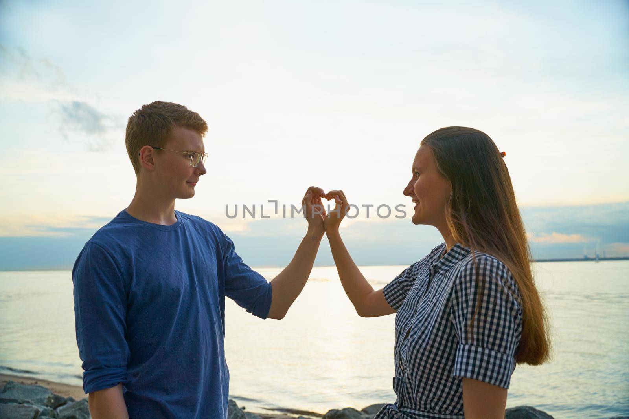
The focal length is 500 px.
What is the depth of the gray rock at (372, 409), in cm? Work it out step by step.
Edges: (361, 410), (386, 405)
True size ~ 39.0 cm
Apparent size = sqrt((386 - 361)**2 + (410 - 405)**2) = 25 px
Distance from the camera = focal length * true size / apparent size = 500 * 39.0 / 25 = 780.0 cm
